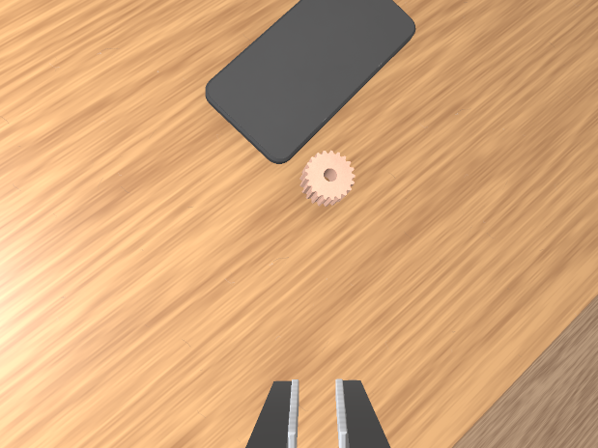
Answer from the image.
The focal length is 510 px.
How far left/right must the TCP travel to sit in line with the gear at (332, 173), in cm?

Right: 1.2 cm.

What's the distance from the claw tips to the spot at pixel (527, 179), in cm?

32.7 cm.

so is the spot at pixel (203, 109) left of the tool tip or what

Yes.

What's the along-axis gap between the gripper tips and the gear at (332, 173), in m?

0.240 m.

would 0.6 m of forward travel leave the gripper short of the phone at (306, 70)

No.

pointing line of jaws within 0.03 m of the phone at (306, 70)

No.

